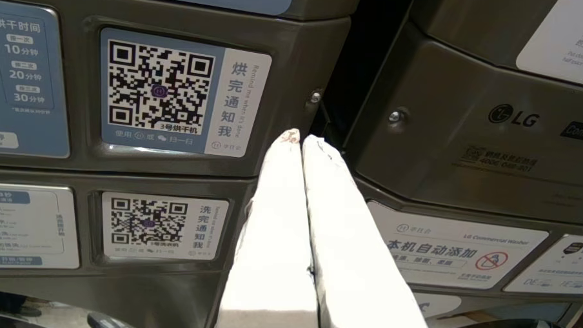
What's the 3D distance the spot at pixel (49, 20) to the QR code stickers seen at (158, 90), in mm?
70mm.
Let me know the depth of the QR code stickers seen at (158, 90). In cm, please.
26.1cm.
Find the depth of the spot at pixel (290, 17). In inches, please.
9.7in.
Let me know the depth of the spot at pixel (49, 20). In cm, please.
21.5cm.
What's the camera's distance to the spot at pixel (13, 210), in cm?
30.1cm.
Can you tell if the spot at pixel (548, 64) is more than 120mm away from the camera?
Yes.
